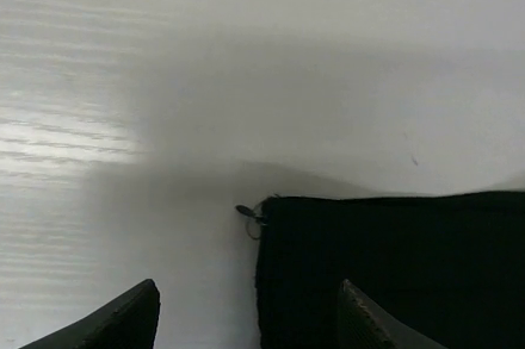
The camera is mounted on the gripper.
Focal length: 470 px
How far apart are the fingertips and the fabric near x=524, y=281? Tell me briefly. Answer: Measured at the fingertips, my distance to the fabric near x=524, y=281 is 14.4 cm.
